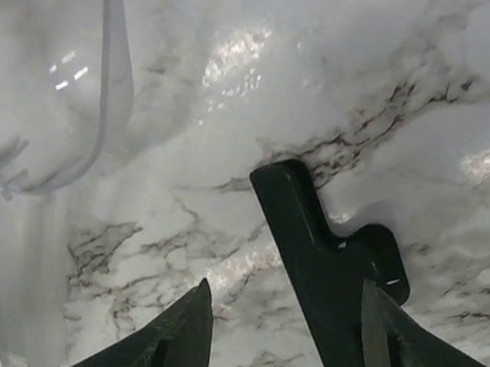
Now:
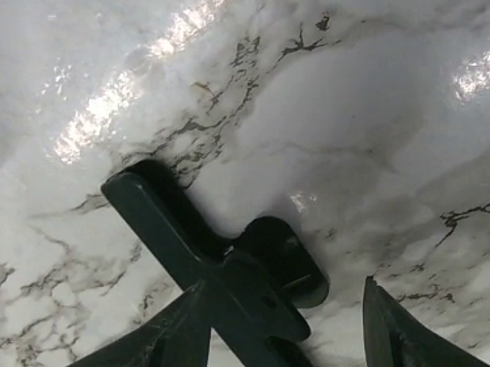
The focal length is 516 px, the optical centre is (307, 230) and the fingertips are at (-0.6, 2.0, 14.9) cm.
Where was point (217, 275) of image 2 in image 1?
[326, 266]
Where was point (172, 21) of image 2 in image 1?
[351, 59]
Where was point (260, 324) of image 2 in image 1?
[347, 314]
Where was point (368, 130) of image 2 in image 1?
[478, 172]
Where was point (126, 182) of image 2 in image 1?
[277, 172]
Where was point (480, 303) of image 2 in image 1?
out of view
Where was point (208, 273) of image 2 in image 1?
[319, 262]
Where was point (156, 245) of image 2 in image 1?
[279, 230]
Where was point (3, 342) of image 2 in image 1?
[104, 292]
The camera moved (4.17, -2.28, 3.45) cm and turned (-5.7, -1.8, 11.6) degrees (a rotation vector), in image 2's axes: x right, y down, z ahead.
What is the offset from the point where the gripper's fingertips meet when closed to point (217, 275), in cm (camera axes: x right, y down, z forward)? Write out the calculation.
Match in image 1: (326, 266)
Lens distortion: small
Corrected for the turn = (326, 266) rotated by (5.7, 1.8, -11.6) degrees = (344, 209)
Shift in x = 344 - 217 = 127 px
Pixels from centre = 344 - 307 = 37 px
Depth = (focal length * move right - pixels from centre * move ahead) / shift = (516 * 4.17 - 37 * 3.45) / 127 = (2151.72 - 127.65) / 127 = 2024.07 / 127 = 15.9 cm
Right of the camera = (x - centre x) * depth / focal length = (217 - 307) * 15.9 / 516 = -2.8 cm
Down from the camera = (y - centre y) * depth / focal length = (275 - 230) * 15.9 / 516 = 1.4 cm
From the fingertips = (right, down, depth) - fingertips = (-2.8, 1.4, 15.9) - (-0.6, 2.0, 14.9) = (-2.2, -0.6, 1.0) cm
Between the fingers? maybe
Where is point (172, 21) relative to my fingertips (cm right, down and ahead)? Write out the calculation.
Match in image 1: (351, 59)
Lens distortion: small
Corrected for the turn = (351, 59) rotated by (5.7, 1.8, -11.6) degrees = (327, -8)
Shift in x = 327 - 172 = 155 px
Pixels from centre = 327 - 307 = 20 px
Depth = (focal length * move right - pixels from centre * move ahead) / shift = (516 * 4.17 - 20 * 3.45) / 155 = (2151.72 - 69) / 155 = 2082.72 / 155 = 13.4 cm
Right of the camera = (x - centre x) * depth / focal length = (172 - 307) * 13.4 / 516 = -3.5 cm
Down from the camera = (y - centre y) * depth / focal length = (21 - 230) * 13.4 / 516 = -5.4 cm
From the fingertips = (right, down, depth) - fingertips = (-3.5, -5.4, 13.4) - (-0.6, 2.0, 14.9) = (-2.9, -7.4, -1.5) cm
Between the fingers? no
